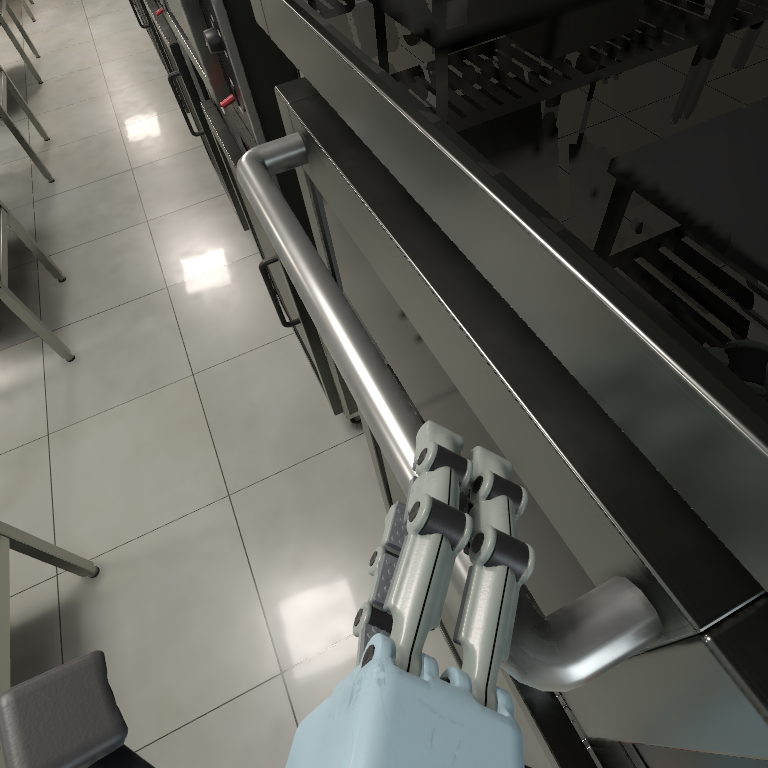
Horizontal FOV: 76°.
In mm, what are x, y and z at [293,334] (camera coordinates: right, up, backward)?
(-394, 215, -2121)

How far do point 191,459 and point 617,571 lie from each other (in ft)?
5.975

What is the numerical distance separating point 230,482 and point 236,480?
0.072ft

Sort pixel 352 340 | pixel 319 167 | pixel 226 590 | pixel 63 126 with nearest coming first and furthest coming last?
1. pixel 352 340
2. pixel 319 167
3. pixel 226 590
4. pixel 63 126

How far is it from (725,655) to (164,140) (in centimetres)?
380.1

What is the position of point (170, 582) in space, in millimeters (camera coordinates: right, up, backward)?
(-688, -639, -1570)

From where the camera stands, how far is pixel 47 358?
7.172ft

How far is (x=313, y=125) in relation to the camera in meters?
0.384

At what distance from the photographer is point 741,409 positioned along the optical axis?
117 mm

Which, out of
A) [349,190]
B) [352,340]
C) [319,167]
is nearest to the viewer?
[352,340]

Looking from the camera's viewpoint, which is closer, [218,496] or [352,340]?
[352,340]

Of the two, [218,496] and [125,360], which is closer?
[218,496]

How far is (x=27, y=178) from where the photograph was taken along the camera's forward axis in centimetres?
309.5

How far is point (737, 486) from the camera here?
123mm

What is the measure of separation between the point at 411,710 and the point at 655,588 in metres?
0.108

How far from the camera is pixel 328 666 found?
1.391 m

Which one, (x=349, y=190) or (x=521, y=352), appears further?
(x=349, y=190)

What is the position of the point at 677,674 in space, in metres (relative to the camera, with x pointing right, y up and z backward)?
(0.116, -0.115, -0.192)

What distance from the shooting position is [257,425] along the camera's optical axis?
6.150ft

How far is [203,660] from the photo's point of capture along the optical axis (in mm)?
1432

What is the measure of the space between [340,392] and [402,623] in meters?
1.444

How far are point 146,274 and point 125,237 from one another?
1.225ft

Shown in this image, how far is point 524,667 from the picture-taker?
184 mm
